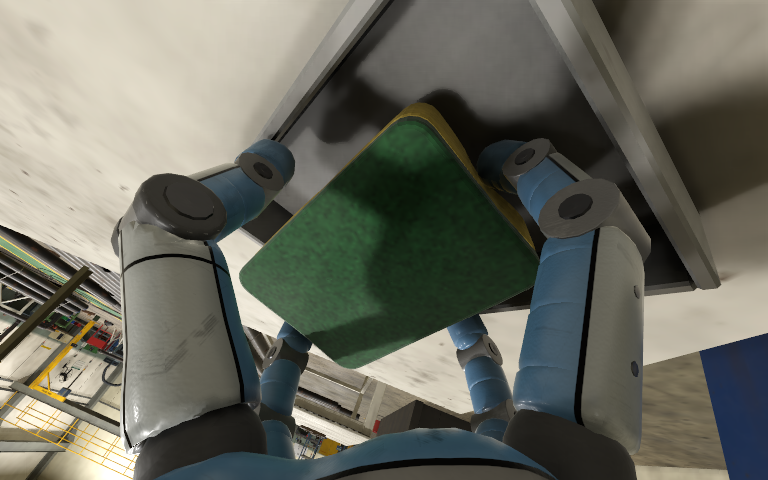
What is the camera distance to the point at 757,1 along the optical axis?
6.7 cm

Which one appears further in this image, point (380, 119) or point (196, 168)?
point (196, 168)

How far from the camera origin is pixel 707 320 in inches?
5.69

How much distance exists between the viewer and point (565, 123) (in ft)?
0.308

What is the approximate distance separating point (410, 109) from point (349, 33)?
0.096 ft

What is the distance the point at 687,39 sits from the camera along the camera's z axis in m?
0.075

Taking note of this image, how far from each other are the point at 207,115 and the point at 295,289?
9.7 cm

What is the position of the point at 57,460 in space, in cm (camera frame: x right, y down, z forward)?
(-1851.6, 1250.5, 1803.3)

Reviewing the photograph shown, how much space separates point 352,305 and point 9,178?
1.381 feet

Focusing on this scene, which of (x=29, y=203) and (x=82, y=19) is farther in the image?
(x=29, y=203)

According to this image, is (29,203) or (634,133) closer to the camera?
(634,133)

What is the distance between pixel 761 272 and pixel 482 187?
0.114 metres

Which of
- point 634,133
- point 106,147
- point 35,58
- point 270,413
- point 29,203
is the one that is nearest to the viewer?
point 634,133

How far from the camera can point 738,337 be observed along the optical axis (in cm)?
14.6

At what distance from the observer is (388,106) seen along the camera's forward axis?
0.109 meters

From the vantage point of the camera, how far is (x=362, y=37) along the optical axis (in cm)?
9.5

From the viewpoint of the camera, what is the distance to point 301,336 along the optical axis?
0.444 feet

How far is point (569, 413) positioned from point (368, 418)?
1.783m

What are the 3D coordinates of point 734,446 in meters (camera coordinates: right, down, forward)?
(0.584, 0.344, 0.530)

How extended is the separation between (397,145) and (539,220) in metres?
0.039

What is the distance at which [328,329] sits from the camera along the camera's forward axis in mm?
127

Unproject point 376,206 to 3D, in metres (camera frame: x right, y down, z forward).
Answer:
(-0.002, -0.010, 0.093)

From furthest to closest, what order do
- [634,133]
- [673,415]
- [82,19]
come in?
1. [673,415]
2. [82,19]
3. [634,133]
